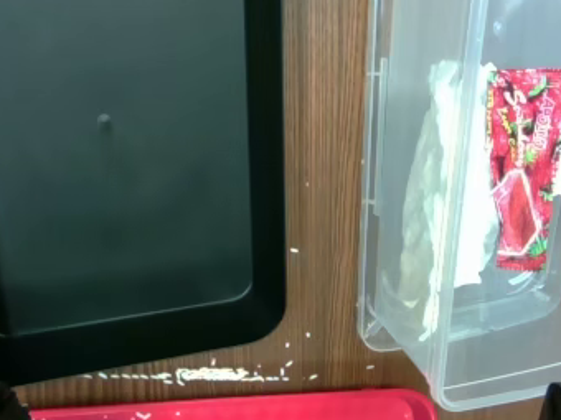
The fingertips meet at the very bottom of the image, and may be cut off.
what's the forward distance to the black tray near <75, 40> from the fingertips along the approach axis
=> Roughly 223 mm.
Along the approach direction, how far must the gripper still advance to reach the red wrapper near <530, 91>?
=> Roughly 267 mm.
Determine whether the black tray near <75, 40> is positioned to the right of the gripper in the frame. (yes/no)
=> No.
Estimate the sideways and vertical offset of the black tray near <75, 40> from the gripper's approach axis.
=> Left by 109 mm, then up by 35 mm.
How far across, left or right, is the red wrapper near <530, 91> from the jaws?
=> Right by 155 mm.
